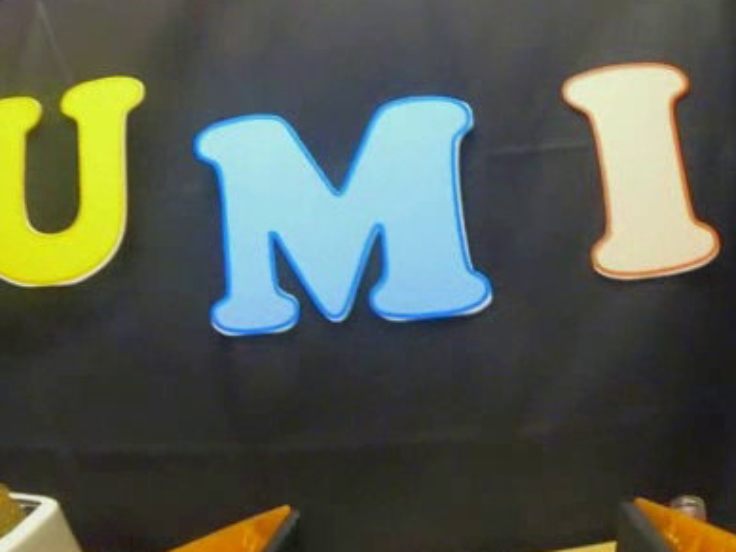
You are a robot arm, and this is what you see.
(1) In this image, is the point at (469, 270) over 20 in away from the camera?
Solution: Yes.
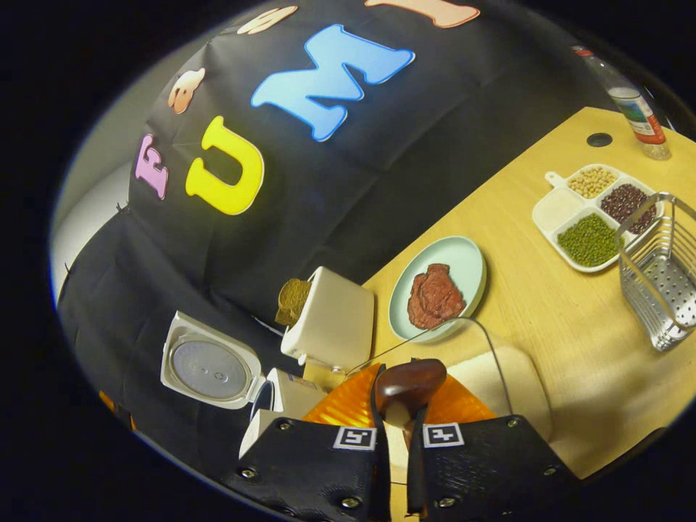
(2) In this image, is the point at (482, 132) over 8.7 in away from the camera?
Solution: Yes.
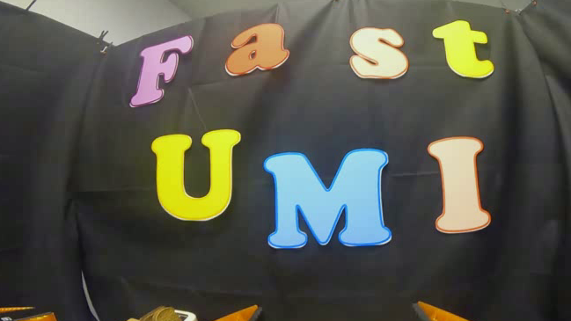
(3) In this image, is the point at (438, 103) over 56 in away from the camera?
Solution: No.
